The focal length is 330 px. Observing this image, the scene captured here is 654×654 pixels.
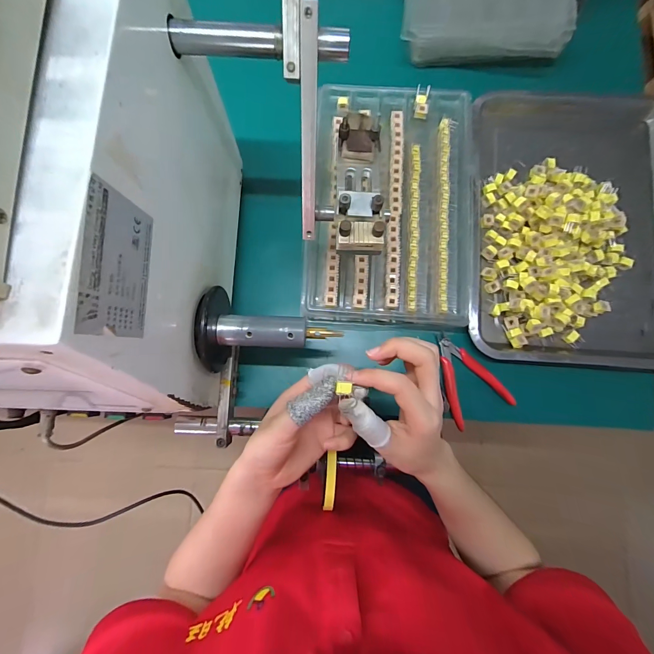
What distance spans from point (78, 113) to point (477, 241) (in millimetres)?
428

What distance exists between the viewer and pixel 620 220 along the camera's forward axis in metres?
0.43

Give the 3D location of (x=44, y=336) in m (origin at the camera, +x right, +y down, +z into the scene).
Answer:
(-0.126, 0.004, 0.145)

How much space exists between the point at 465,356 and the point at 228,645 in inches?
14.60

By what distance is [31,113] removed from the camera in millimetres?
158

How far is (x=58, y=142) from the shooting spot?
0.524 feet

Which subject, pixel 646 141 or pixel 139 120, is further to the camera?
pixel 646 141

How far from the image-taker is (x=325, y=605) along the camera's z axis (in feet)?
0.82

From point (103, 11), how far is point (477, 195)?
420 millimetres

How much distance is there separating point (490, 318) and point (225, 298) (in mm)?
348

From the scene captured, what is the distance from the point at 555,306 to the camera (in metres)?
0.42

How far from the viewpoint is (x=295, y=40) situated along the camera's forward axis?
0.752ft

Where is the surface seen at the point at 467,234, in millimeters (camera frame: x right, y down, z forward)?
(185, -122, 428)

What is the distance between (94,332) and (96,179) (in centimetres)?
7.7

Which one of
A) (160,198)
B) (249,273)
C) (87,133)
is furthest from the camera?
(249,273)

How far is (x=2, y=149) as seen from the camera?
0.14 meters

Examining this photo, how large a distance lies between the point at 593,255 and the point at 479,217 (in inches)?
6.46

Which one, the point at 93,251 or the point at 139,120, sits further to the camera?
the point at 139,120

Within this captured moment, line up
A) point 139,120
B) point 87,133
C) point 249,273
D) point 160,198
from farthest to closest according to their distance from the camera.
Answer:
point 249,273
point 160,198
point 139,120
point 87,133

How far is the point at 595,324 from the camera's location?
511mm

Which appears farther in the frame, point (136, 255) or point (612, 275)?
point (612, 275)

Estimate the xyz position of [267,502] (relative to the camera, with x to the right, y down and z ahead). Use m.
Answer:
(-0.056, 0.164, 0.307)

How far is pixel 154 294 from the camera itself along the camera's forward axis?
0.739 ft
